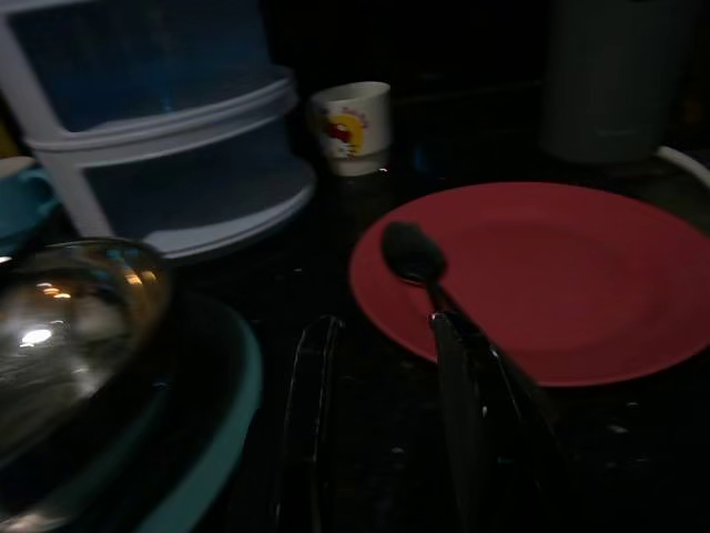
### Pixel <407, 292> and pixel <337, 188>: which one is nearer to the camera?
pixel <407, 292>

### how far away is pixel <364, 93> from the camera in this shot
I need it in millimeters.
488

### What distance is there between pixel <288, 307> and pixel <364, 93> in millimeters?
285

